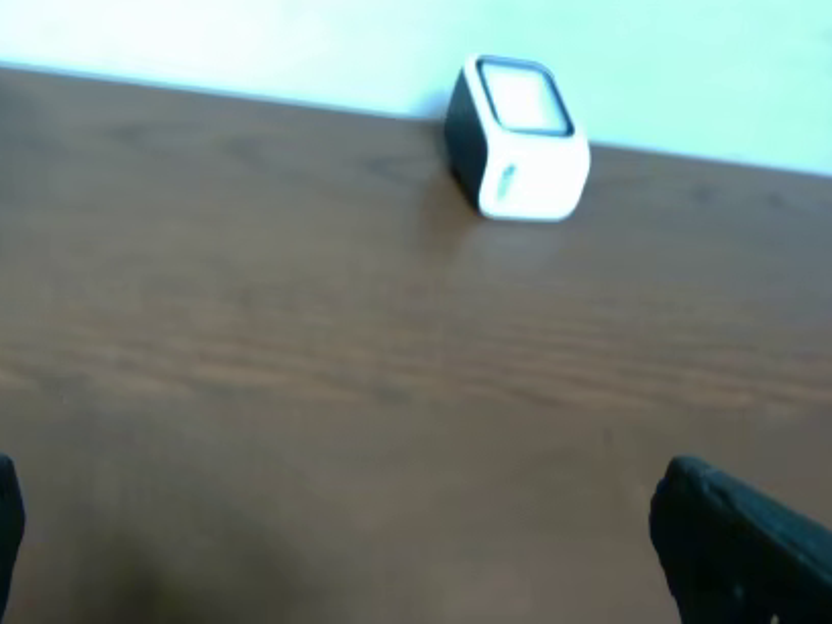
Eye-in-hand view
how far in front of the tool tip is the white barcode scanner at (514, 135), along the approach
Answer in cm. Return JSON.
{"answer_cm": 40.2}
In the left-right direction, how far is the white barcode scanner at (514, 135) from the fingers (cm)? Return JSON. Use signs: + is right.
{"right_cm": 13.1}
